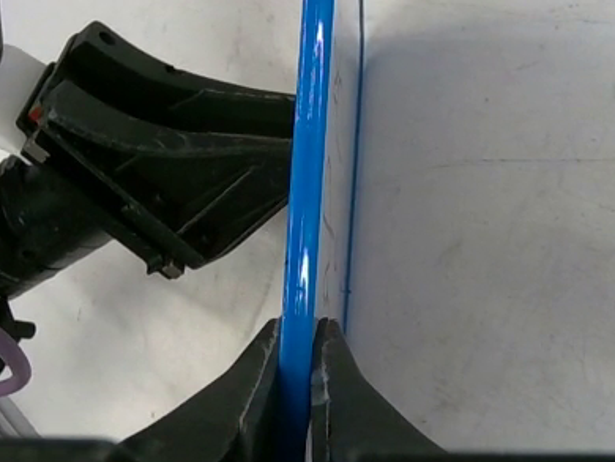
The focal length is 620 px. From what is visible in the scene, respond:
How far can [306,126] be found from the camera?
12.0 centimetres

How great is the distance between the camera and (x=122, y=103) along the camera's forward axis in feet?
0.977

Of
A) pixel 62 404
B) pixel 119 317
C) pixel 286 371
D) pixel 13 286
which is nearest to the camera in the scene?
pixel 286 371

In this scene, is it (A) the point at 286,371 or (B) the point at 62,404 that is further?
(B) the point at 62,404

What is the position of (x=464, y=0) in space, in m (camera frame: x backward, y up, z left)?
(-0.293, 0.108, -0.074)

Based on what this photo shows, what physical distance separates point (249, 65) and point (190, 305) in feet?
0.512

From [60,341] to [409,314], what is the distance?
0.334 m

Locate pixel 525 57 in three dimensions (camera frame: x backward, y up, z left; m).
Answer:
(-0.270, 0.075, -0.095)

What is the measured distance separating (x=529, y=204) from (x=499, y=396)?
8.3 centimetres

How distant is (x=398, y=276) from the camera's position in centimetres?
30.0

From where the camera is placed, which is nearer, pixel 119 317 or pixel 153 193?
pixel 153 193

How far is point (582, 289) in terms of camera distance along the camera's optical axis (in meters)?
0.242

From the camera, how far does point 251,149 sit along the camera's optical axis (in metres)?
0.272

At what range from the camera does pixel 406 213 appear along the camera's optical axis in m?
0.301

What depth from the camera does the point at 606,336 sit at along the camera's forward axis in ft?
0.766

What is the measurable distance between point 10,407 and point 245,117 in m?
0.415

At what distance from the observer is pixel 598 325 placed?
23.6 centimetres

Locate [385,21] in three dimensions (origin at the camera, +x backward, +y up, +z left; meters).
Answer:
(-0.323, 0.108, -0.040)

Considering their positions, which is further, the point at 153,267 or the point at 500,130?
the point at 153,267

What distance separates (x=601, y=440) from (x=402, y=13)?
0.219 metres

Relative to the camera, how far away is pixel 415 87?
306mm

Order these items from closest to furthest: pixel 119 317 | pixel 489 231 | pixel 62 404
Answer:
1. pixel 489 231
2. pixel 119 317
3. pixel 62 404

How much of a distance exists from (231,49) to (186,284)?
0.153m
